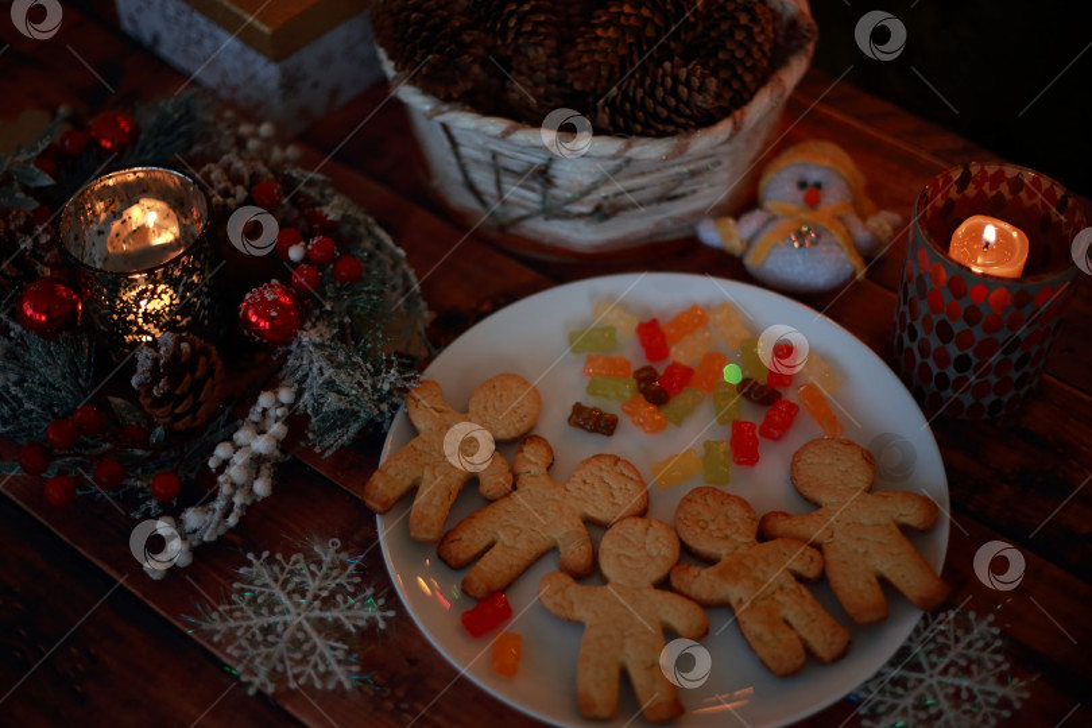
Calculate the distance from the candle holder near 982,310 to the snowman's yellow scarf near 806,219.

Roughly 10.6 cm

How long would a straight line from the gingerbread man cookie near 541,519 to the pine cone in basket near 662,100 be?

Roughly 19.4 cm

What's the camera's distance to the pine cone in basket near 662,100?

Roughly 65.9 cm

